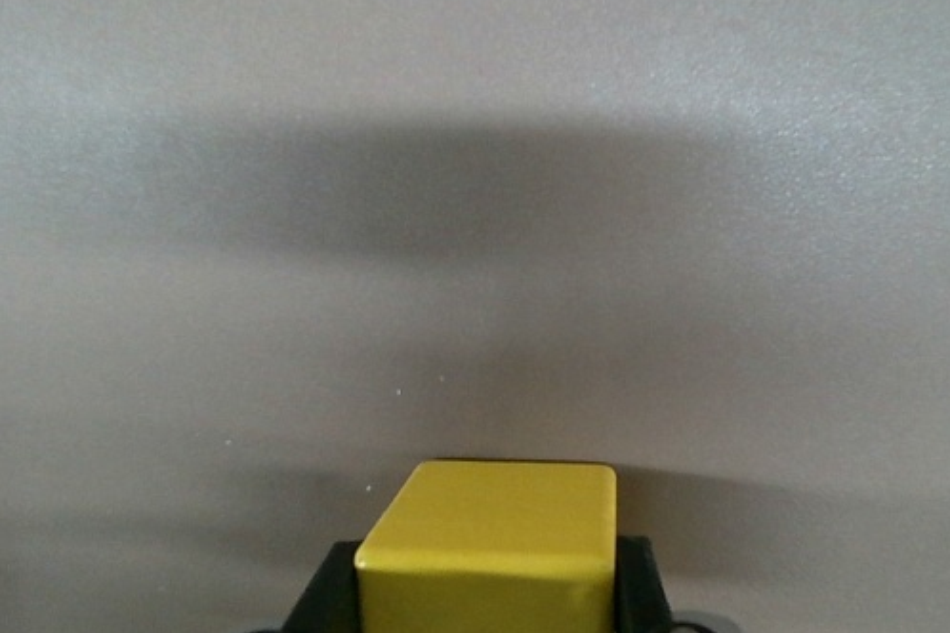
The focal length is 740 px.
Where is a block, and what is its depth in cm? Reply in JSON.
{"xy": [485, 567], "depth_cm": 13.6}
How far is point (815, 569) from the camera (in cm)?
17.9
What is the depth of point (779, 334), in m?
0.170
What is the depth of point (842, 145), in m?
0.160
